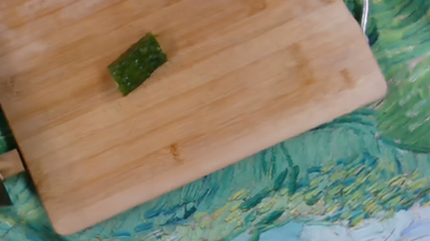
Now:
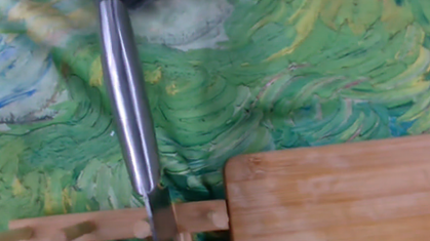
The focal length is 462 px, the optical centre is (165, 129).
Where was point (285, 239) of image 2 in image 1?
[19, 52]
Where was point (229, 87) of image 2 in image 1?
out of view
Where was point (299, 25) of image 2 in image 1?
out of view
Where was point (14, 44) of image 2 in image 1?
out of view
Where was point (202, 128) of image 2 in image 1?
out of view
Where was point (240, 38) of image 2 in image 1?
out of view
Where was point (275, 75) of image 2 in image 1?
out of view
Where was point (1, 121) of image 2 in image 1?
out of view
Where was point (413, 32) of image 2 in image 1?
out of view
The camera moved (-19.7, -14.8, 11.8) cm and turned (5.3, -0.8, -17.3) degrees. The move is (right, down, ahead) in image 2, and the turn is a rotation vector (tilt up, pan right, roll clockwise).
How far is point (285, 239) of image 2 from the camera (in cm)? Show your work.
In image 1: (19, 52)
Lens distortion: small
With the camera's turn undone = (19, 52) rotated by (-5.3, 0.8, 17.3) degrees = (51, 57)
Disparity in x = 51 - 285 = -234 px
Pixels from centre = 51 - 165 = -114 px
Depth = (focal length * move right - pixels from centre * move ahead) / disparity = (462 * (-19.7) - (-114) * 11.8) / (-234) = (-9101.4 - (-1345.2)) / (-234) = -7756.2 / (-234) = 33.1 cm
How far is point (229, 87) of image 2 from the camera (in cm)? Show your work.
In image 1: out of view, so can't triangulate
Depth ≈ 35.8 cm
